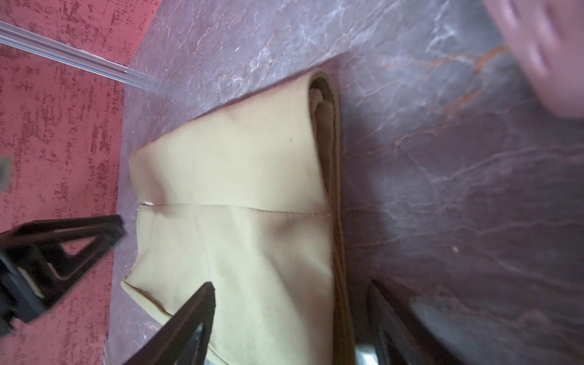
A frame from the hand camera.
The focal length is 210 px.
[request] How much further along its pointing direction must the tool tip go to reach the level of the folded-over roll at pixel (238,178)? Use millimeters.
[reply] 61 millimeters in the pointing direction.
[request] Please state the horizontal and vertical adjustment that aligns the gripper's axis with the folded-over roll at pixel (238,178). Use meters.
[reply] The gripper should go 0.035 meters to the left and 0.027 meters up.
